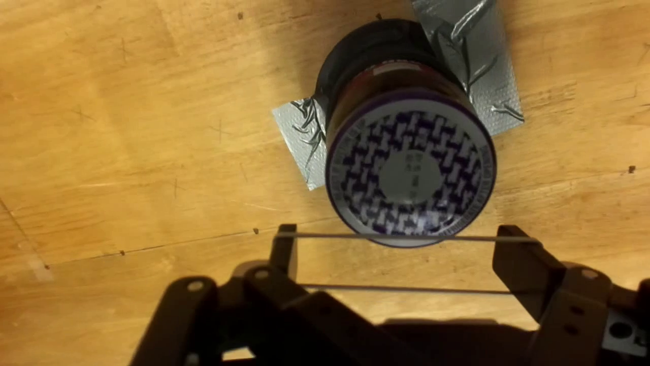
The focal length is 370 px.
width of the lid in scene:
6.4cm
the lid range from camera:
14.5cm
